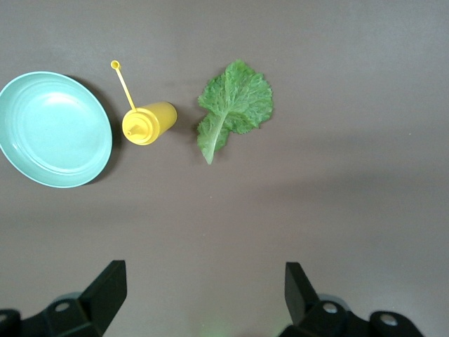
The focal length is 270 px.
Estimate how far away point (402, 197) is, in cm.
51.8
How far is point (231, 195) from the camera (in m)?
0.519
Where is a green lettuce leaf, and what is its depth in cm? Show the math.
Pixel: (237, 97)
Edge pixels: (198, 130), (265, 80)
Size in the image = √((265 - 198)² + (130 - 80)²) = 84 px
Physical size ≈ 13.9 cm
Depth = focal length · physical size / size in the image = 270 · 13.9 / 84 = 44.7 cm
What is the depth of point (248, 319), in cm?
60.9
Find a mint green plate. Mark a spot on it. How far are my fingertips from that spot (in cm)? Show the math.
Where the fingertips would meet: pixel (208, 268), depth ≈ 16.4 cm
Mint green plate: pixel (57, 135), depth ≈ 47.9 cm
Ahead = object depth - fingertip depth = 47.9 - 16.4 = 31.5 cm
Right of the fingertips ≈ -29.0 cm
Down from the fingertips ≈ -12.1 cm
Straight-line distance = √(ahead² + right² + down²) = √(31.5² + (-29.0)² + (-12.1)²) = 44.5 cm
